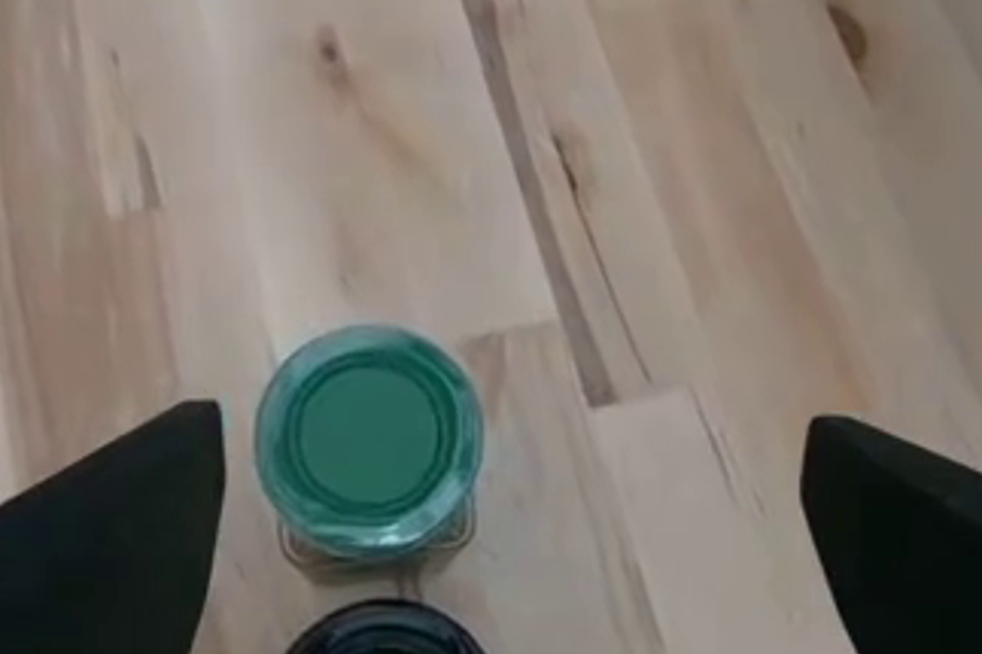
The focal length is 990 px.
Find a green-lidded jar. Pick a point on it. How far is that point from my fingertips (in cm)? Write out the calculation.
Where the fingertips would meet: at (522, 452), depth: about 10.9 cm
Green-lidded jar: at (372, 415), depth: about 19.3 cm
Forward = object depth - fingertip depth = 19.3 - 10.9 = 8.4 cm
Right of the fingertips: about -2.1 cm
Down from the fingertips: about 0.7 cm
Distance = sqrt(forward^2 + right^2 + down^2) = sqrt(8.4^2 + (-2.1)^2 + 0.7^2) = 8.7 cm
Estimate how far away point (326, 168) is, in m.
0.329
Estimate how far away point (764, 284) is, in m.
0.323
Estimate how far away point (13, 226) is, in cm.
31.6
